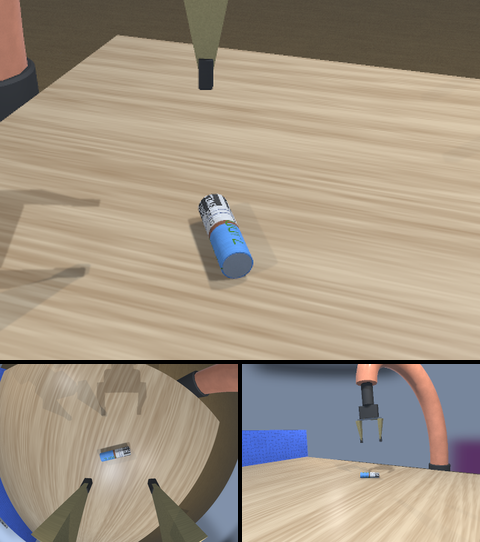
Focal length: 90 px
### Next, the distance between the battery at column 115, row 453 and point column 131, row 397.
~135 mm

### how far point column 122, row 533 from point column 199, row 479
~2047 mm

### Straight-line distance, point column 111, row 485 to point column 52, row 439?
~215 mm

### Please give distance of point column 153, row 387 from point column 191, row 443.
~199 mm

